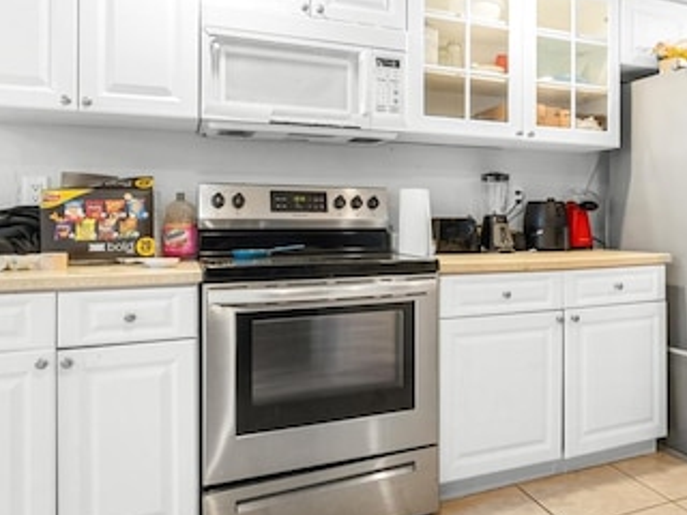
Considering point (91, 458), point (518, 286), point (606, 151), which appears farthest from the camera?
point (606, 151)

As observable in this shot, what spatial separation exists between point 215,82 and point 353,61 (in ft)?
1.80

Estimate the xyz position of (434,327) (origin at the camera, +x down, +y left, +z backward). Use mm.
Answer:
(259, -359, -2235)

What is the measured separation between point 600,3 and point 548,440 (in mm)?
2154

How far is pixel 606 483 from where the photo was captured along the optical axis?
2397 mm

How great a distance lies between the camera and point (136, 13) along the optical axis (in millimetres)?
2299

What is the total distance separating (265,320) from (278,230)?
582 mm

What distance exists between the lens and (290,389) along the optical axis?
6.96 feet

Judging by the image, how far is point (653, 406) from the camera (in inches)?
101

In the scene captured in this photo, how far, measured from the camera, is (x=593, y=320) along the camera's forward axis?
96.5 inches

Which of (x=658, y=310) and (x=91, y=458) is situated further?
(x=658, y=310)

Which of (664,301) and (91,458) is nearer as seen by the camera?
(91,458)

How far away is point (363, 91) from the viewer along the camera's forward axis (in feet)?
8.05

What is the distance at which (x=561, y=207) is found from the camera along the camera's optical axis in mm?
2888

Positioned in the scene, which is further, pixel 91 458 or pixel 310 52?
pixel 310 52

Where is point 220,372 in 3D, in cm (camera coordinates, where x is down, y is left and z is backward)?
(36, 37, -203)

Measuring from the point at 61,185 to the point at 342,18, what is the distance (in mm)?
1271

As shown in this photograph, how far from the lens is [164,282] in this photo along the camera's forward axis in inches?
78.9

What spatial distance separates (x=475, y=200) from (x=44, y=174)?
1.87 meters

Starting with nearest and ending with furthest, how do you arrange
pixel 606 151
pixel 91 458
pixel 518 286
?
pixel 91 458 → pixel 518 286 → pixel 606 151

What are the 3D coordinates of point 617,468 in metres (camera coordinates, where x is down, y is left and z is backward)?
(0.95, -1.24, -2.53)

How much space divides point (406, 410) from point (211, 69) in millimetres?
1468

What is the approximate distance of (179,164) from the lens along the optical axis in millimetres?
2678
